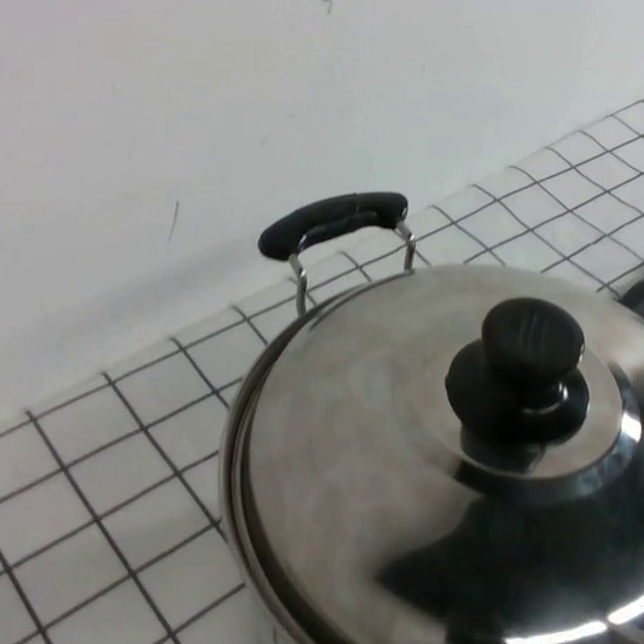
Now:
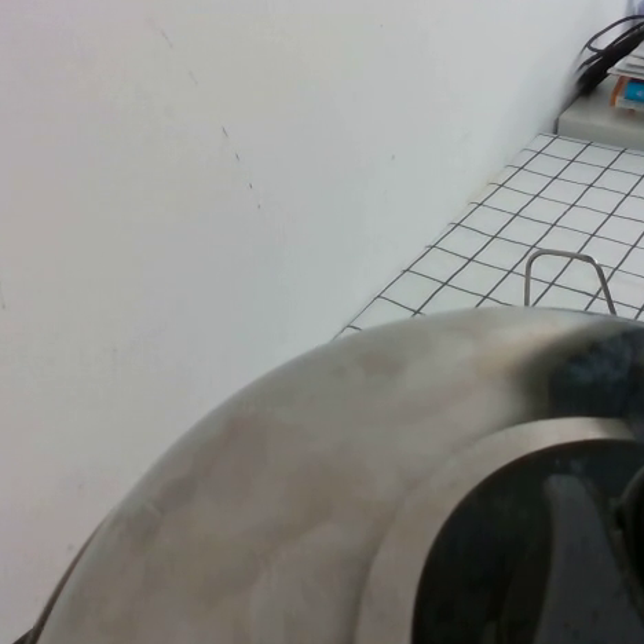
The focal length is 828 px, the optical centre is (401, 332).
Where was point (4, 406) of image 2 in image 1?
[340, 93]
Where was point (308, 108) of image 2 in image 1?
out of view
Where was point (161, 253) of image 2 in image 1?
[471, 9]
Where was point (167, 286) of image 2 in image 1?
[465, 40]
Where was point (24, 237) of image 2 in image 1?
out of view
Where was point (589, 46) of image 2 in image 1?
out of view
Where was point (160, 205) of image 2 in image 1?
out of view
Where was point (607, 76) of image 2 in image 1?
out of view
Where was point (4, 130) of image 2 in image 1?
out of view
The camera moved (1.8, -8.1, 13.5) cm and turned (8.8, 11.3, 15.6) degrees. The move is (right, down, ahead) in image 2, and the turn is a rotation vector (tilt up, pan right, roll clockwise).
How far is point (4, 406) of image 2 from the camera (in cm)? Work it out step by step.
In image 1: (340, 93)
Lens distortion: small
Corrected for the turn = (340, 93) rotated by (-8.8, -11.3, -15.6) degrees = (131, 265)
Disparity in y = 265 - 406 = -141 px
Pixels from centre = 265 - 332 = -67 px
Depth = (focal length * move down - pixels from centre * move ahead) / disparity = (828 * (-8.1) - (-67) * 13.5) / (-141) = (-6706.8 - (-904.5)) / (-141) = -5802.3 / (-141) = 41.2 cm
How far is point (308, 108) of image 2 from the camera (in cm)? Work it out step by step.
In image 1: out of view, so can't triangulate
Depth by eye ~ 57.1 cm
